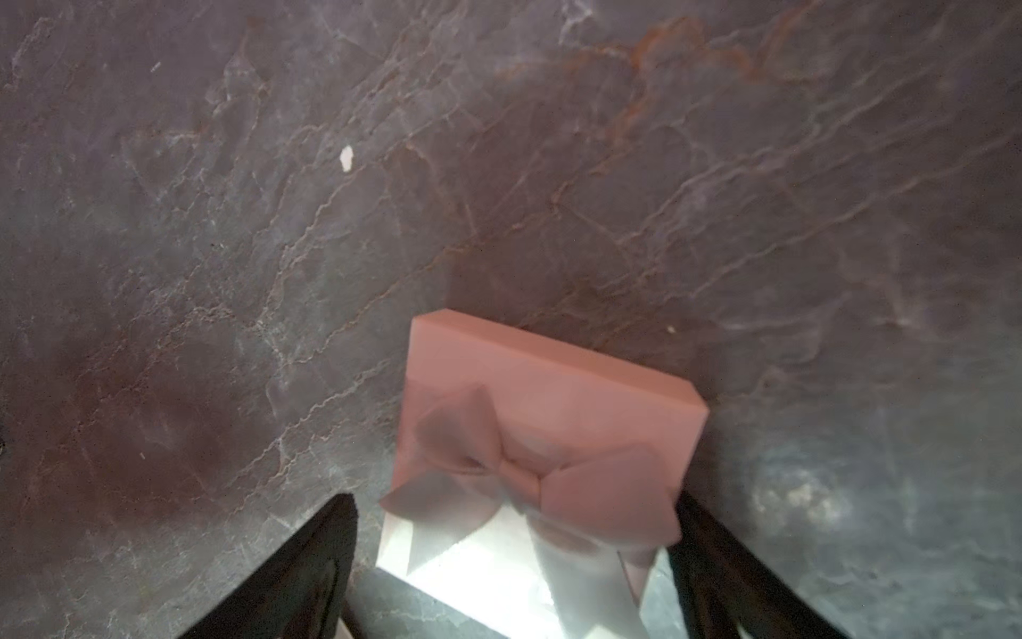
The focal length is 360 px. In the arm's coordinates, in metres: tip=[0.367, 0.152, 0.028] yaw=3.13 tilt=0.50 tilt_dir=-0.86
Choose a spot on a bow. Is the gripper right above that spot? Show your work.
Bow: at (598, 507)
Spot straight below the gripper: (506, 517)
Error right in the picture ≈ 0.024 m
Error up in the picture ≈ 0.013 m
Picture right, in the arm's axes = (cos(yaw), sin(yaw)) = (cos(3.13), sin(3.13)) = (-1.000, 0.012)
Picture up, in the arm's axes = (-sin(yaw), cos(yaw)) = (-0.012, -1.000)
Move = error right * picture right + error up * picture up = 0.024 * (-1.000, 0.012) + 0.013 * (-0.012, -1.000) = (-0.024, -0.013) m
New position = tip + move = (0.367, 0.152) + (-0.024, -0.013) = (0.343, 0.139) m
Distance to move = sqrt((-0.024)^2 + (-0.013)^2) = 0.027 m
Lined up (within 0.02 m)? 0.027 >= 0.02, so no
